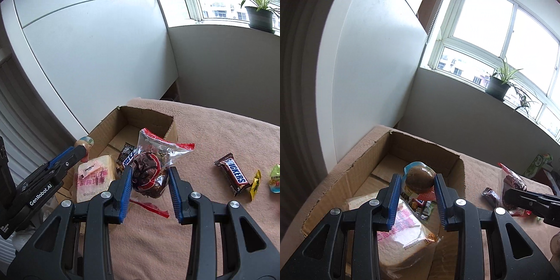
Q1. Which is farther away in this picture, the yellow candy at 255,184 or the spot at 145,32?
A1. spot at 145,32

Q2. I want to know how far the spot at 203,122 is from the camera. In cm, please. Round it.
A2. 27

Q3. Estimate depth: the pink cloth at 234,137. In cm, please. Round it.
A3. 22

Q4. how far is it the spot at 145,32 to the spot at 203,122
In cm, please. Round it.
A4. 44

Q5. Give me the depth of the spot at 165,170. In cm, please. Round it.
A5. 11

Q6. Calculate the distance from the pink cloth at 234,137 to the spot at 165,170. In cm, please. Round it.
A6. 21

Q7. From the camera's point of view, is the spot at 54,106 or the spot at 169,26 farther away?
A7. spot at 169,26

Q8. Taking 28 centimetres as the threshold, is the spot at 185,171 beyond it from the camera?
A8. no

